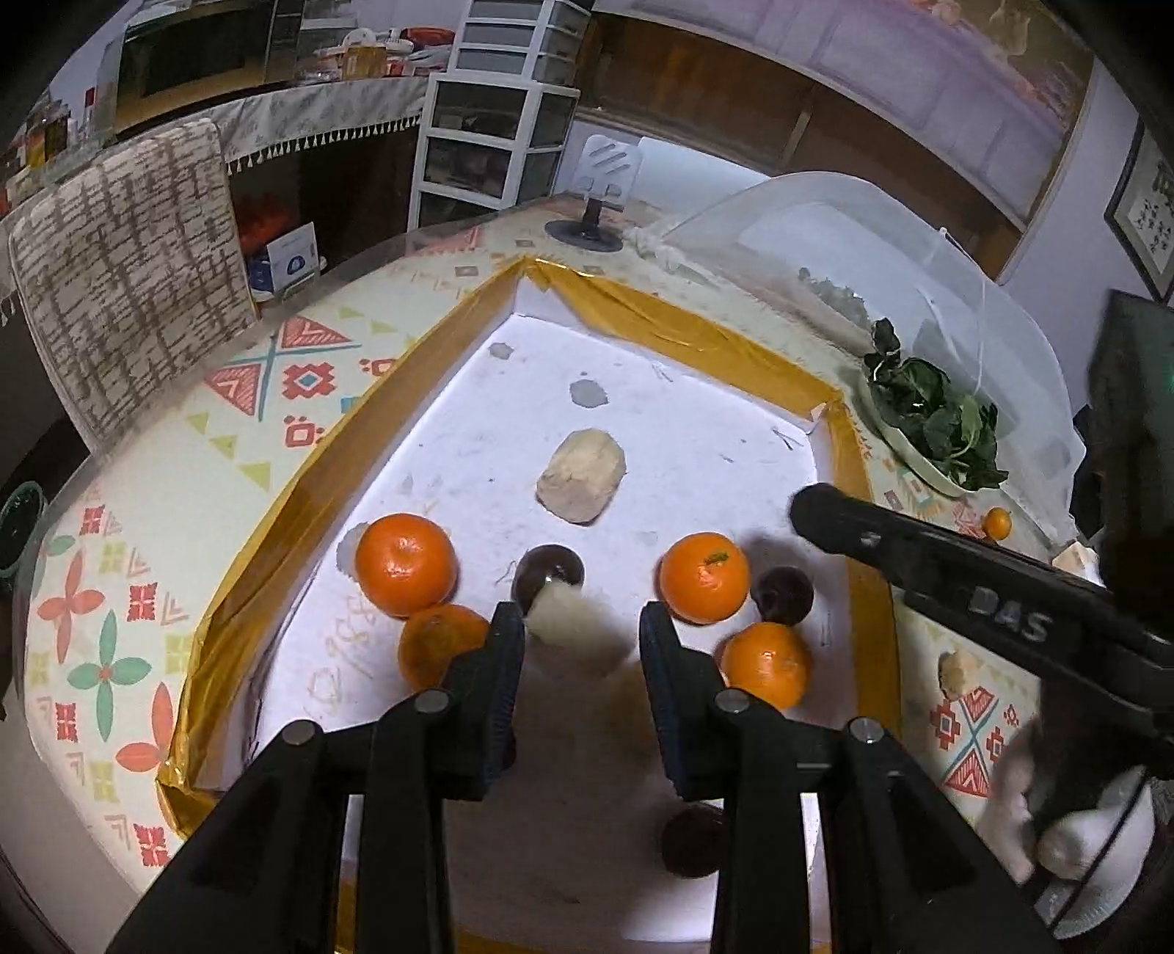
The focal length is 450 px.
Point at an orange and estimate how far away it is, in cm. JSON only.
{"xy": [703, 577], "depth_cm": 16.0}
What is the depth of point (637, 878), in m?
0.111
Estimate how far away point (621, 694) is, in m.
0.152
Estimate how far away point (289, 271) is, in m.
0.996
